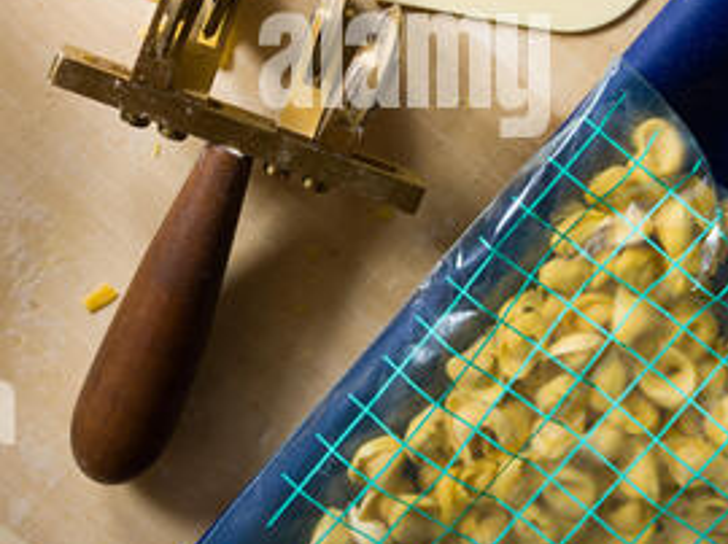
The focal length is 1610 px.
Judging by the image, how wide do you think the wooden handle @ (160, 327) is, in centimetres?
A grasp on the wooden handle @ (160, 327) requires a jaw opening of about 2.8 cm.
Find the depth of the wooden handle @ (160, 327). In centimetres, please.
From the viewpoint of this photo, the wooden handle @ (160, 327) is 50.1 cm away.
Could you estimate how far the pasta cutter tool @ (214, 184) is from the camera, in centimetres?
From where the picture was taken, the pasta cutter tool @ (214, 184) is about 50.2 cm away.
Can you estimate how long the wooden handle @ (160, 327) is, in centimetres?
The length of the wooden handle @ (160, 327) is about 11.0 cm.
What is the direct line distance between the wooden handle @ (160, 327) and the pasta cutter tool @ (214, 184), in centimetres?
The direct distance between the wooden handle @ (160, 327) and the pasta cutter tool @ (214, 184) works out to 4.7 cm.
